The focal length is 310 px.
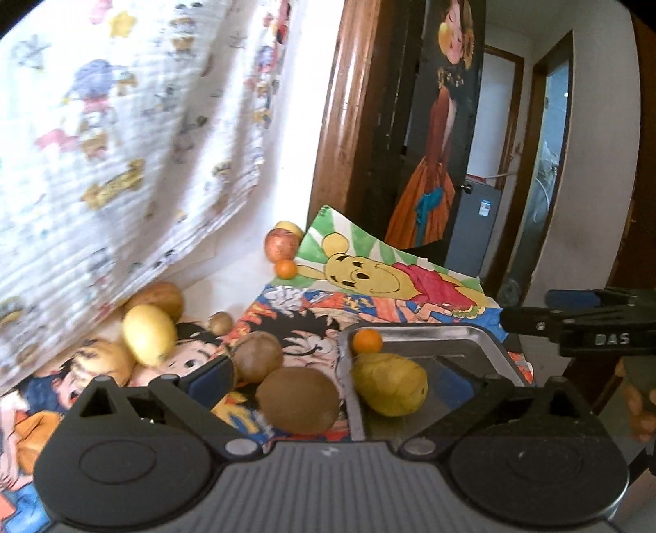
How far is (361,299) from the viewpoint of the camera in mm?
425

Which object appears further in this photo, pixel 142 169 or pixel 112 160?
pixel 142 169

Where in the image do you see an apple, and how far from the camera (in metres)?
(282, 245), 0.515 metres

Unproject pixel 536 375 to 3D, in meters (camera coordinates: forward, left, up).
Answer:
(1.139, -0.959, -0.425)

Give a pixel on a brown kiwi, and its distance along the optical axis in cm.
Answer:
[298, 400], 21.4 cm

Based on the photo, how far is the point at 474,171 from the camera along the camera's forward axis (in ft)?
6.823

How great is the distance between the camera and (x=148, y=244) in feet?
0.941

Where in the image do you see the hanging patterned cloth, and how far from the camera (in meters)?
[123, 144], 0.196 meters

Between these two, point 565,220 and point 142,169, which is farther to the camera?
point 565,220

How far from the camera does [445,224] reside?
1345 millimetres

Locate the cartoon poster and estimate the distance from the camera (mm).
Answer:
[304, 324], 373 mm

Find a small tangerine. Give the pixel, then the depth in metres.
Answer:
(286, 269), 0.476 metres

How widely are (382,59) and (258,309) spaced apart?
61.2 cm

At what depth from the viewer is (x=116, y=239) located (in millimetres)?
225

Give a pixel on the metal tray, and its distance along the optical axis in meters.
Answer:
(490, 342), 0.347 meters

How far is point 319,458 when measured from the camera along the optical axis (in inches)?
2.13

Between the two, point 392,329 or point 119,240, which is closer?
point 119,240

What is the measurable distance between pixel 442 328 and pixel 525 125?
2.377 m

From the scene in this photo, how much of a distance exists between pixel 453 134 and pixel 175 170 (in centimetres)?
113.6

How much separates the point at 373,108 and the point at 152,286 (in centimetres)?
58.4

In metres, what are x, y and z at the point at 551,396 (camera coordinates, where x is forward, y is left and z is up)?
(0.069, -0.066, -0.034)

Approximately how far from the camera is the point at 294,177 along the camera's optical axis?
601 millimetres

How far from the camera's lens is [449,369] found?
0.118 m
